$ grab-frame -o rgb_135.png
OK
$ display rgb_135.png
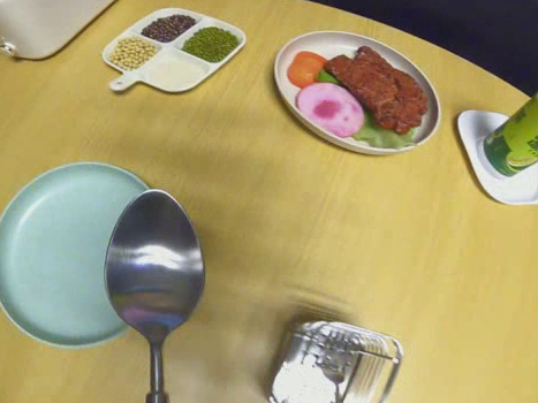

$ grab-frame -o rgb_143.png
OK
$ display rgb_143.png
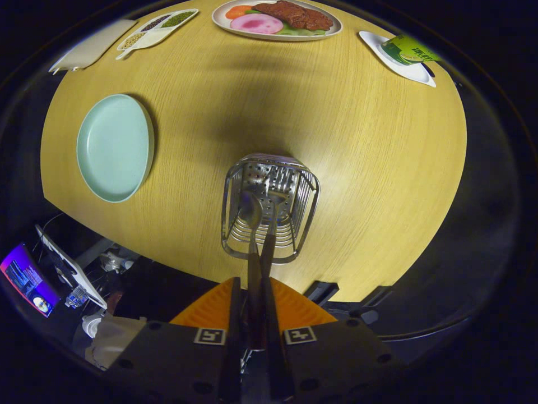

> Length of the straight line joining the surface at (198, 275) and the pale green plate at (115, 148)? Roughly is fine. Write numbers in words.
Thirty-two centimetres.
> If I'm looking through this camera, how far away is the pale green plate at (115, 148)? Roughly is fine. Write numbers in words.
Twenty-two centimetres.
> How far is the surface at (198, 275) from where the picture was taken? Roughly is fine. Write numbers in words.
Thirty-two centimetres.
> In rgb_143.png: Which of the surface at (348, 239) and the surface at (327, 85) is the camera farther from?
The surface at (348, 239).
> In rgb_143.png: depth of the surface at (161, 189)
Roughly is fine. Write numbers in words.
Twenty-five centimetres.
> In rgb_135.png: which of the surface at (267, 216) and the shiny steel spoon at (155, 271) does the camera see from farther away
The surface at (267, 216).
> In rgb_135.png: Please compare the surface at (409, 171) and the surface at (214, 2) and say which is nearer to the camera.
The surface at (409, 171).
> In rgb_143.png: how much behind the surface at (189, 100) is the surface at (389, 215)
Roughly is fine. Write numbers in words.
Four centimetres.
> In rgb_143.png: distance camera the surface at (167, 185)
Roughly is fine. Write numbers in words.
Twenty-five centimetres.
